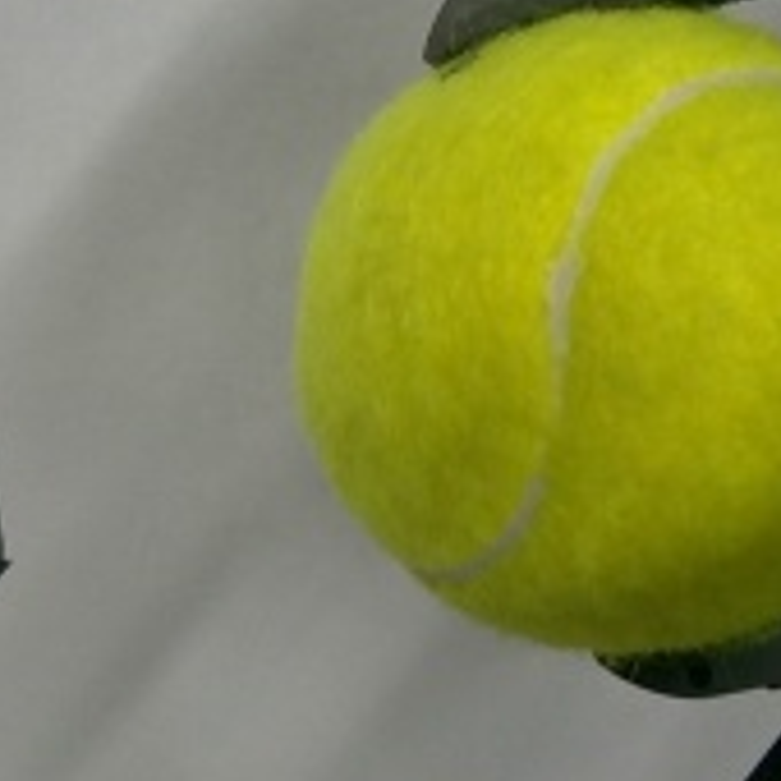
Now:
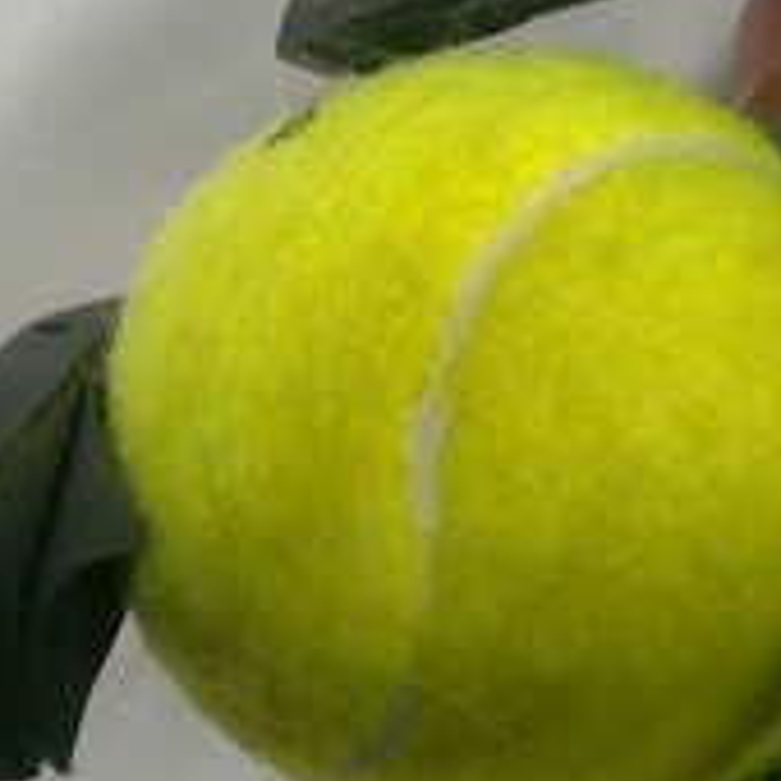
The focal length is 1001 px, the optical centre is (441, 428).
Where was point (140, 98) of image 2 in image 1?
[284, 73]
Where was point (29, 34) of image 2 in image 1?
[191, 16]
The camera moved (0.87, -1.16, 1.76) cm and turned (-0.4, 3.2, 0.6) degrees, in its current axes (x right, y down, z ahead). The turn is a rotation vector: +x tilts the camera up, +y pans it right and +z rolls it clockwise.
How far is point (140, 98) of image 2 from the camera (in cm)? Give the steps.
Same point in image 1: (284, 73)
Lens distortion: small
Corrected for the turn = (284, 73) rotated by (0.4, -3.2, -0.6) degrees = (222, 63)
Parallax in x = 222 - 140 = 82 px
Pixels from centre = 222 - 441 = -219 px
Depth = (focal length · move right - pixels from centre · move ahead) / parallax = (1001 · 0.87 - (-219) · 1.76) / 82 = (870.87 - (-385.44)) / 82 = 1256.31 / 82 = 15.3 cm
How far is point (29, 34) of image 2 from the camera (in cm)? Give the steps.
Same point in image 1: (191, 16)
Lens distortion: small
Corrected for the turn = (191, 16) rotated by (0.4, -3.2, -0.6) degrees = (125, 4)
Parallax in x = 125 - 29 = 96 px
Pixels from centre = 125 - 441 = -316 px
Depth = (focal length · move right - pixels from centre · move ahead) / parallax = (1001 · 0.87 - (-316) · 1.76) / 96 = (870.87 - (-556.16)) / 96 = 1427.03 / 96 = 14.9 cm
